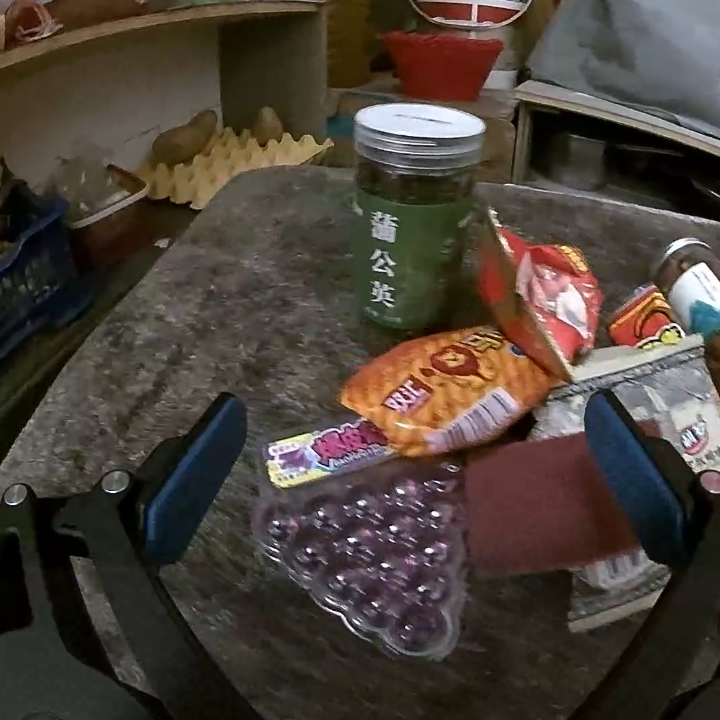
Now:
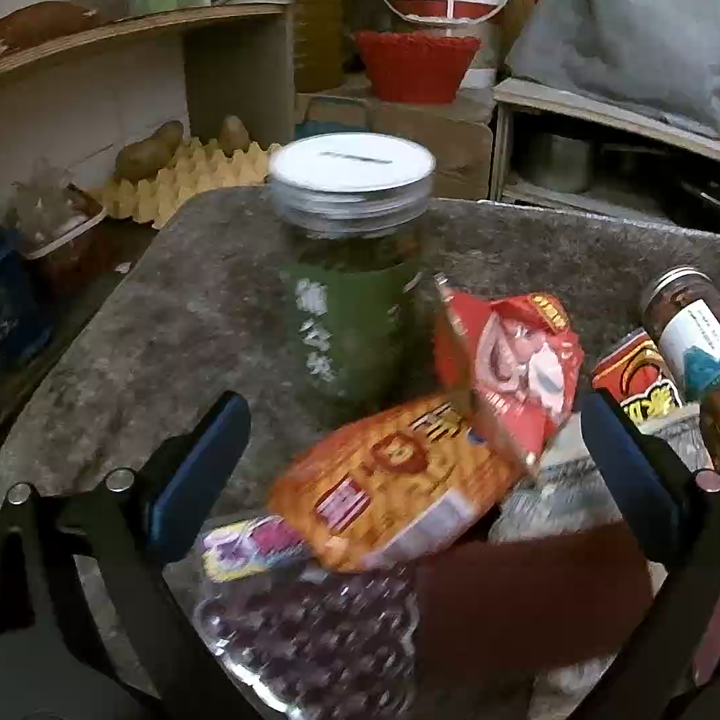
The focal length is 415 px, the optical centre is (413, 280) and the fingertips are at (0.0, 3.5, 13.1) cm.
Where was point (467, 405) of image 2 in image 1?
[512, 314]
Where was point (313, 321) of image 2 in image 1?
[382, 250]
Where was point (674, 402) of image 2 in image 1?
[681, 338]
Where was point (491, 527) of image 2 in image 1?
[530, 432]
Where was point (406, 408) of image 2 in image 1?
[455, 332]
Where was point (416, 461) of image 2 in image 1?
[469, 365]
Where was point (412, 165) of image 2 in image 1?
[467, 126]
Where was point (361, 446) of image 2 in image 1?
[420, 355]
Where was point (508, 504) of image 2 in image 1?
[543, 411]
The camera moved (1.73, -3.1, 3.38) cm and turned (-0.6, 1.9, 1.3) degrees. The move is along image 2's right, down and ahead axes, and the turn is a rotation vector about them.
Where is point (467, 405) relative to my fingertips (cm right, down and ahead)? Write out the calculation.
Match in image 1: (512, 314)
Lens distortion: small
Without the rotation = (512, 314) rotated by (0.6, -1.9, -1.3) degrees = (498, 307)
Shift in y = 307 - 405 = -98 px
Pixels from centre = 307 - 280 = 27 px
Depth = (focal length · move down - pixels from centre · move ahead) / shift = (415 · (-3.1) - 27 · 3.38) / (-98) = (-1286.5 - 91.26) / (-98) = -1377.76 / (-98) = 14.1 cm
Right of the camera ≈ 1.9 cm
Down from the camera ≈ 4.4 cm
From the fingertips = (right, down, depth) - fingertips = (1.9, 4.4, 14.1) - (0.0, 3.5, 13.1) = (1.9, 0.9, 1.0) cm
If I closed now, would that point be between the fingertips? maybe
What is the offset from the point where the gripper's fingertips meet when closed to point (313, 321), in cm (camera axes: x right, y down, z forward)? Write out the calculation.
Match in image 1: (382, 250)
Lens distortion: small
Without the rotation = (382, 250) rotated by (0.6, -1.9, -1.3) degrees = (367, 246)
Shift in y = 246 - 321 = -75 px
Pixels from centre = 246 - 280 = -34 px
Depth = (focal length · move down - pixels from centre · move ahead) / shift = (415 · (-3.1) - (-34) · 3.38) / (-75) = (-1286.5 - (-114.92)) / (-75) = -1171.58 / (-75) = 15.6 cm
Right of the camera = (x - centre x) · depth / focal length = (313 - 413) · 15.6 / 415 = -3.8 cm
Down from the camera = (y - centre y) · depth / focal length = (321 - 280) · 15.6 / 415 = 1.5 cm
From the fingertips = (right, down, depth) - fingertips = (-3.8, 1.5, 15.6) - (0.0, 3.5, 13.1) = (-3.8, -2.0, 2.5) cm
If I closed now, would that point be between the fingertips? no
